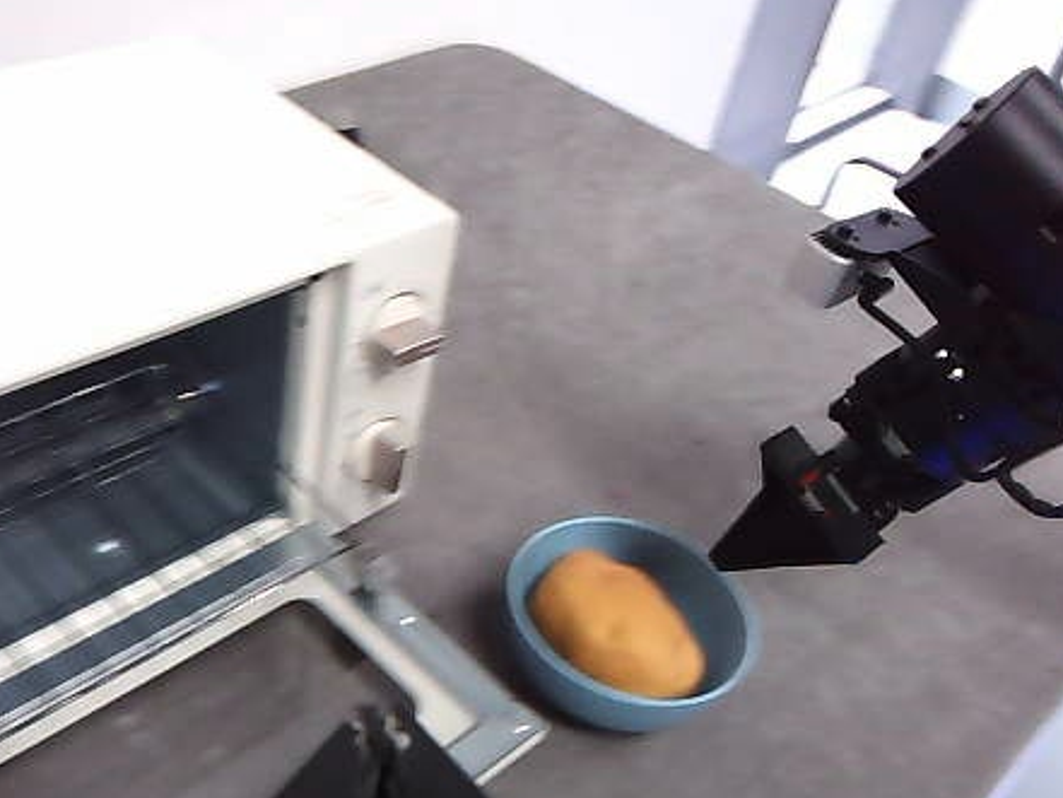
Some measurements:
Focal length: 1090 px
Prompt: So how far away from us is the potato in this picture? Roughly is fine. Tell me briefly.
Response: Roughly 53 centimeters from the viewpoint.

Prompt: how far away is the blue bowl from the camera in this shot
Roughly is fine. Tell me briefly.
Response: About 55 centimeters.

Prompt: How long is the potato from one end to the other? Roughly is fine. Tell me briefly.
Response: 9 centimeters or so.

